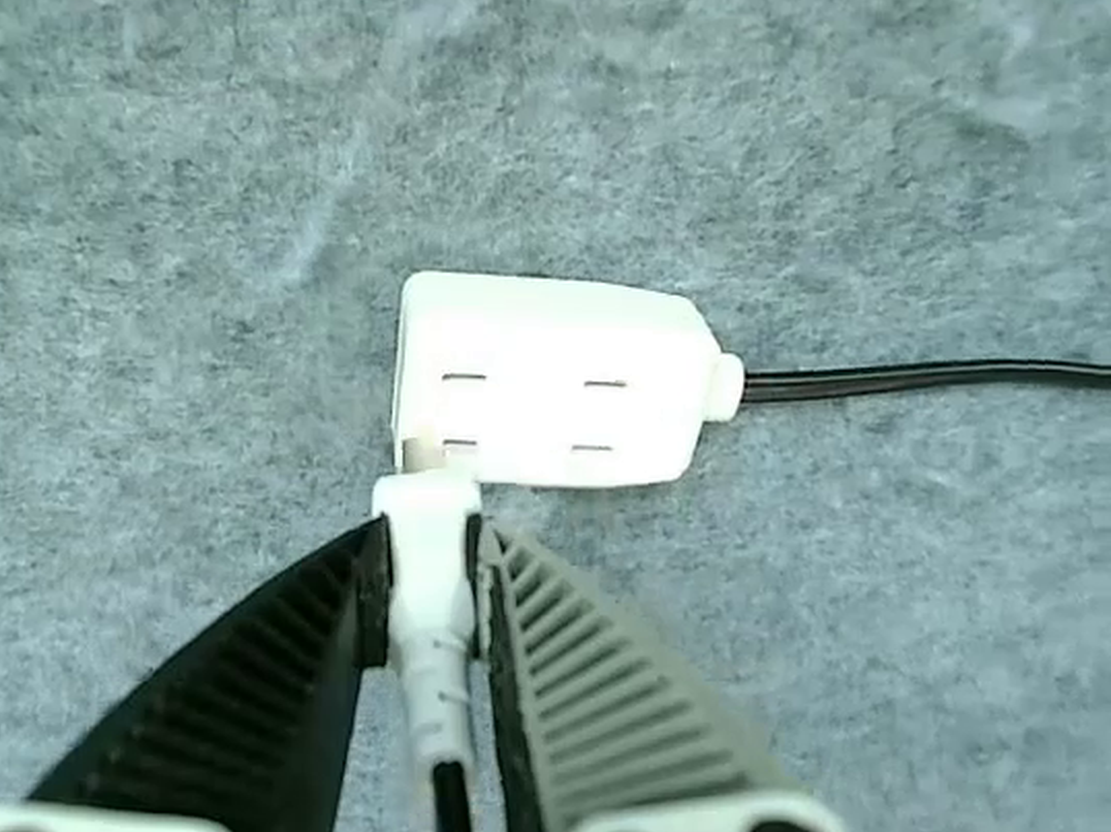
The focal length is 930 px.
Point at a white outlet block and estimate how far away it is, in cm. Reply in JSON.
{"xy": [548, 380], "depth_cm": 14.4}
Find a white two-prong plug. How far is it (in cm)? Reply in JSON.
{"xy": [428, 593], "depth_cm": 13.0}
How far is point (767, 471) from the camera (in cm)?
17.5
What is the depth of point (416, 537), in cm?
13.6
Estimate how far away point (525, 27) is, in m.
0.134
